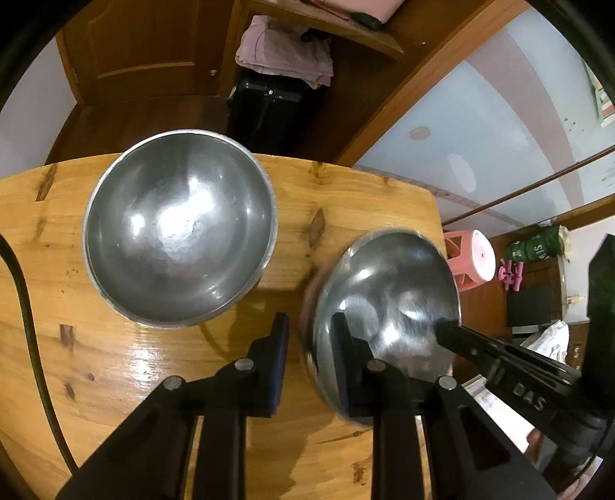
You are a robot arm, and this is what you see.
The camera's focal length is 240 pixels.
**Question:** depth of the surface at (413,216)
In cm, please. A rough figure will do. Format: JSON
**Answer:** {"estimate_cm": 23}

**Question:** depth of the surface at (328,80)
In cm, please. A rough figure will do. Format: JSON
**Answer:** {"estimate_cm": 54}

**Question:** depth of the surface at (314,158)
In cm, please. A rough figure will do. Format: JSON
**Answer:** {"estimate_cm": 69}

**Question:** depth of the surface at (454,92)
In cm, please. A rough figure will do. Format: JSON
**Answer:** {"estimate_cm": 30}

**Question:** depth of the surface at (472,247)
In cm, please. A rough figure will do. Format: JSON
**Answer:** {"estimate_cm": 84}

**Question:** depth of the surface at (487,287)
In cm, please. A rough figure will do. Format: JSON
**Answer:** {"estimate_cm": 133}

